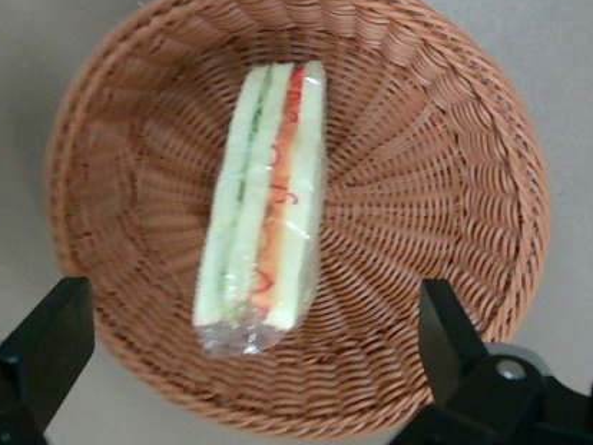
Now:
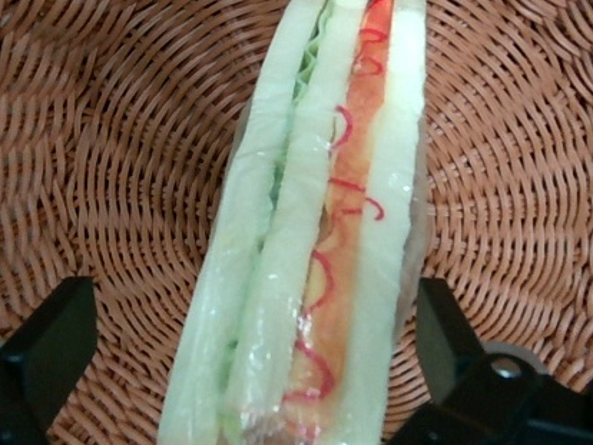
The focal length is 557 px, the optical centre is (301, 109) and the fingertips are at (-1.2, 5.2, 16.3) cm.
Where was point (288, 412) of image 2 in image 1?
[252, 300]
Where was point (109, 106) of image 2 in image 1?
[150, 151]
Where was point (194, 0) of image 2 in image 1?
[191, 82]
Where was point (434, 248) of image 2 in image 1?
[361, 213]
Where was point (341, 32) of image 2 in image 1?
[274, 97]
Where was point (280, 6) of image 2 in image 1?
[242, 80]
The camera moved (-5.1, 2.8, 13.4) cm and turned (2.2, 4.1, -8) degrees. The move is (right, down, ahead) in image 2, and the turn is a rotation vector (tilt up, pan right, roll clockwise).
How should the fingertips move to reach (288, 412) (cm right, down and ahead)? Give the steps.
Match in image 1: (252, 300)
Lens distortion: small
Corrected for the turn = (252, 300) rotated by (-2.2, -4.1, 8) degrees = (182, 315)
Shift in x = 182 - 288 = -106 px
Pixels from centre = 182 - 301 = -119 px
Depth = (focal length × move right - pixels from centre × move ahead) / shift = (557 × (-5.1) - (-119) × 13.4) / (-106) = (-2840.7 - (-1594.6)) / (-106) = -1246.1 / (-106) = 11.8 cm
Right of the camera = (x - centre x) × depth / focal length = (288 - 301) × 11.8 / 557 = -0.3 cm
Down from the camera = (y - centre y) × depth / focal length = (412 - 109) × 11.8 / 557 = 6.4 cm
From the fingertips = (right, down, depth) - fingertips = (-0.3, 6.4, 11.8) - (-1.2, 5.2, 16.3) = (0.9, 1.2, -4.5) cm
Between the fingers? maybe
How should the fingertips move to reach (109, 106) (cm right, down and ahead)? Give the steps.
Match in image 1: (150, 151)
Lens distortion: small
Corrected for the turn = (150, 151) rotated by (-2.2, -4.1, 8) degrees = (100, 149)
Shift in y = 149 - 106 = 43 px
Pixels from centre = 149 - 109 = 40 px
Depth = (focal length × move down - pixels from centre × move ahead) / shift = (557 × 2.8 - 40 × 13.4) / 43 = (1559.6 - 536) / 43 = 1023.6 / 43 = 23.8 cm
Right of the camera = (x - centre x) × depth / focal length = (109 - 301) × 23.8 / 557 = -8.2 cm
Down from the camera = (y - centre y) × depth / focal length = (106 - 109) × 23.8 / 557 = -0.1 cm
From the fingertips = (right, down, depth) - fingertips = (-8.2, -0.1, 23.8) - (-1.2, 5.2, 16.3) = (-7.0, -5.3, 7.5) cm
Between the fingers? no
